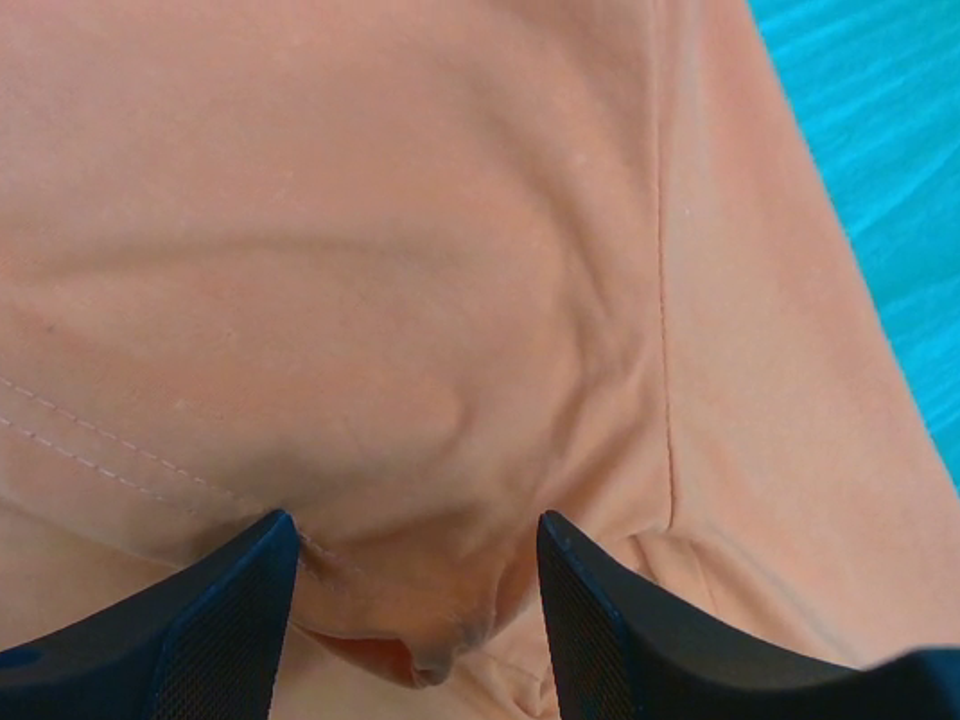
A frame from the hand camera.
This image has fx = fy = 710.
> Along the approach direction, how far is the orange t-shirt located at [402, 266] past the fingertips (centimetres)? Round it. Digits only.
4
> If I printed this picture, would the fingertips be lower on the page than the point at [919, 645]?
no
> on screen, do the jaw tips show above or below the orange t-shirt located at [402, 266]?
below
